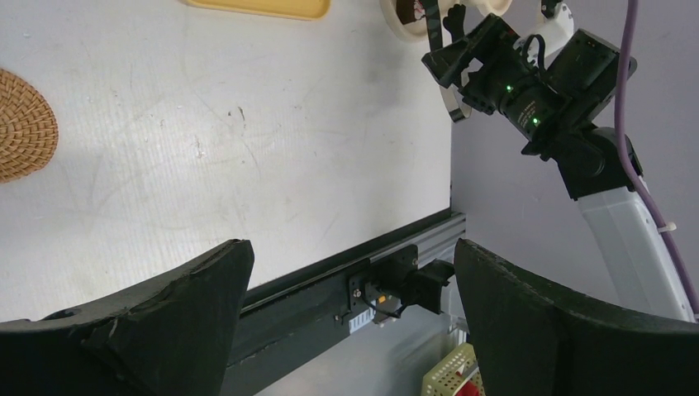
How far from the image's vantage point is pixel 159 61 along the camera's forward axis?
376 millimetres

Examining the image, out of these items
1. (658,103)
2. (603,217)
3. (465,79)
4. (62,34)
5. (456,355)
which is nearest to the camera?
(62,34)

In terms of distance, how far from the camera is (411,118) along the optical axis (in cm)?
67.6

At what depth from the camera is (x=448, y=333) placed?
0.916m

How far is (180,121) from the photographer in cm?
39.8

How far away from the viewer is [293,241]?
53.0 cm

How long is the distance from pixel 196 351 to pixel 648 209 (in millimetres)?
438

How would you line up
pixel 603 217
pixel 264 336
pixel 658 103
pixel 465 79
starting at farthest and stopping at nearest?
1. pixel 658 103
2. pixel 264 336
3. pixel 465 79
4. pixel 603 217

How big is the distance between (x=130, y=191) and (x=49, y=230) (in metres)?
0.075

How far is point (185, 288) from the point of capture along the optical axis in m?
0.094

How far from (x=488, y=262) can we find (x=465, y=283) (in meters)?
0.023

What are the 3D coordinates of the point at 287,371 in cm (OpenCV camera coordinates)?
(-9.7, 27.3, 55.9)

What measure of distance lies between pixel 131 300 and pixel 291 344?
518 mm

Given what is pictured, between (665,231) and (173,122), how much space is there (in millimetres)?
532

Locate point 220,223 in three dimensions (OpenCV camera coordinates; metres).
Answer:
(-0.161, 0.032, 0.448)

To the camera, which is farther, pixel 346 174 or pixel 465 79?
pixel 346 174

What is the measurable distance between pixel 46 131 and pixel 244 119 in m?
0.195

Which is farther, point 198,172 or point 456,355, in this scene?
point 456,355

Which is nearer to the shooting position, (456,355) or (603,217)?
(603,217)

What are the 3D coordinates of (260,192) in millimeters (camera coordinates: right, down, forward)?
(-118, -8, 480)

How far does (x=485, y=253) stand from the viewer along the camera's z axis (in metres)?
0.119

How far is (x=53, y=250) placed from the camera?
337 millimetres

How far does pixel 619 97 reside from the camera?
36.0 centimetres
